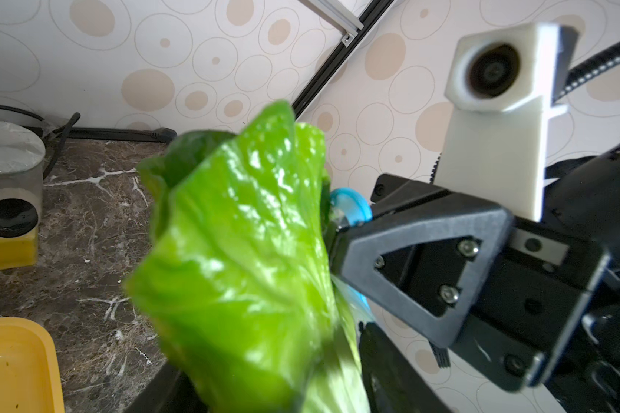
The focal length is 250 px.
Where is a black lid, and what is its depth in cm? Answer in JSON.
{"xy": [10, 215], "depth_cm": 28.9}
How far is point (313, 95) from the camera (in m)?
0.783
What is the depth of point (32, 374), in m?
0.298
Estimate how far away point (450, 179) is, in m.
0.149
